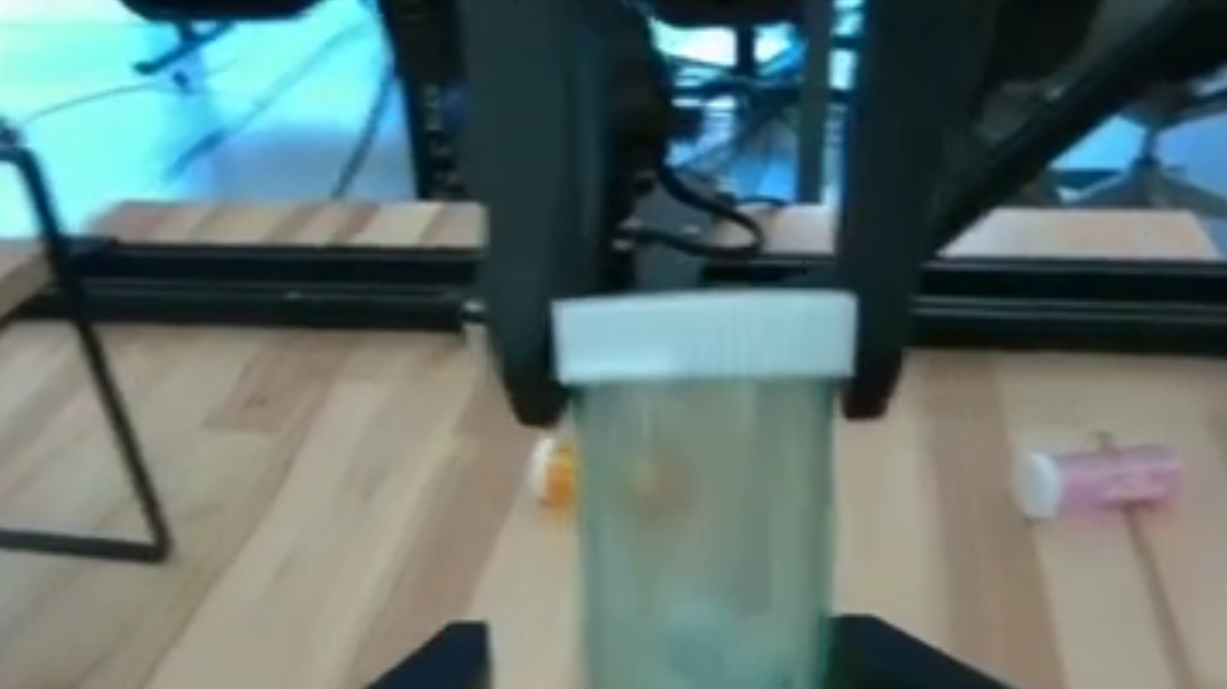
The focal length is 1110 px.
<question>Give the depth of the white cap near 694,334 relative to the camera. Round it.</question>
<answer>approx. 0.09 m</answer>
